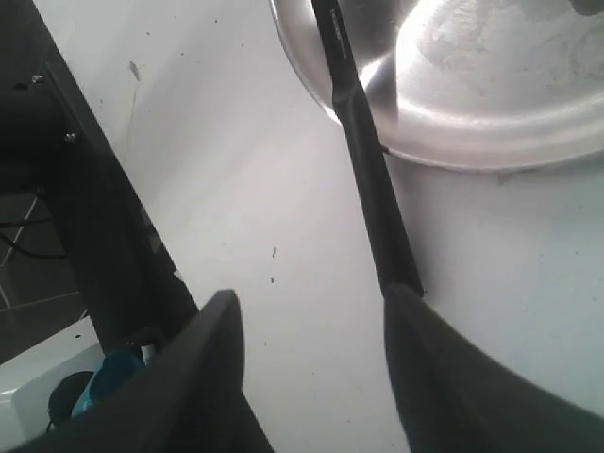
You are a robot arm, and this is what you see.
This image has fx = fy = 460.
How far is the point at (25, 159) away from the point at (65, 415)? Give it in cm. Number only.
29.0
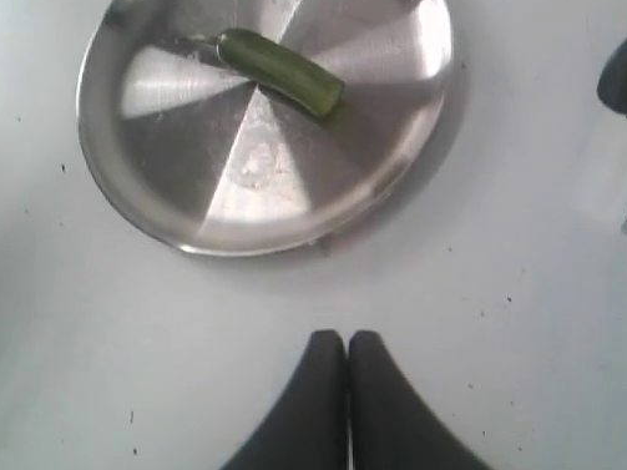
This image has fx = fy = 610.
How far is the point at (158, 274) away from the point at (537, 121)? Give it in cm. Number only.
26.2
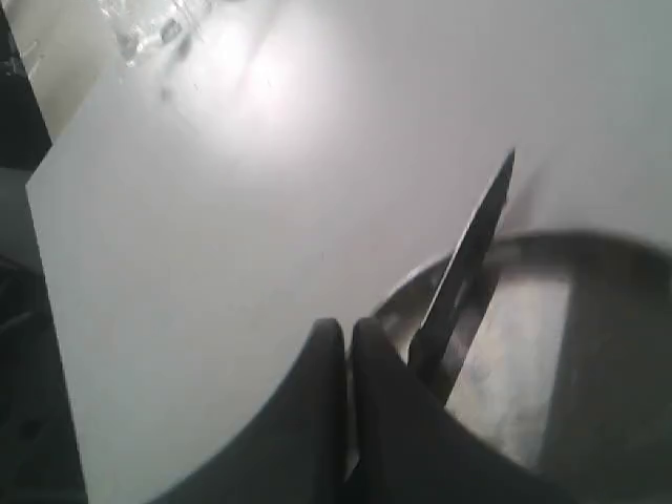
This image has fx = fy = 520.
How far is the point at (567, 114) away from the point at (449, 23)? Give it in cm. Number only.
13.4
